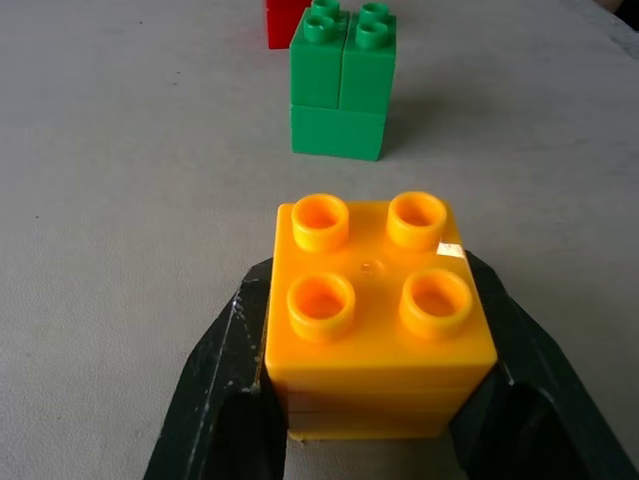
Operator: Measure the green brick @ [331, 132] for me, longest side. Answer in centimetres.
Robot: 3.1 centimetres
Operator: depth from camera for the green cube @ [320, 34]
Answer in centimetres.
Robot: 11.7 centimetres
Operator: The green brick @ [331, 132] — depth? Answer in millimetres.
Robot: 136 millimetres
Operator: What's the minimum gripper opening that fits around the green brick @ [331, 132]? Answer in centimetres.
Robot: 1.7 centimetres
